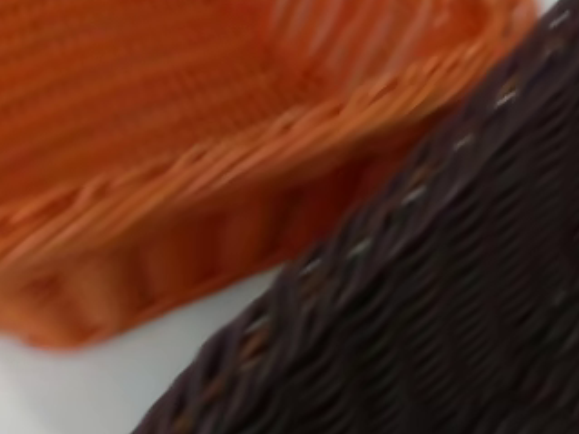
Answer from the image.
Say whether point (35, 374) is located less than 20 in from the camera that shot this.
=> Yes.
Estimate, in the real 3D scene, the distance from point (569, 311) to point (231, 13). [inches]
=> About 6.6 in.
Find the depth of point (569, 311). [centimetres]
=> It's 29.6 cm away.
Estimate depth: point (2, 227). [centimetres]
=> Close to 23.7 cm.
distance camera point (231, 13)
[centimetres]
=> 39.5 cm, roughly.
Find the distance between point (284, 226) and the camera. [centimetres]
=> Its depth is about 30.0 cm.
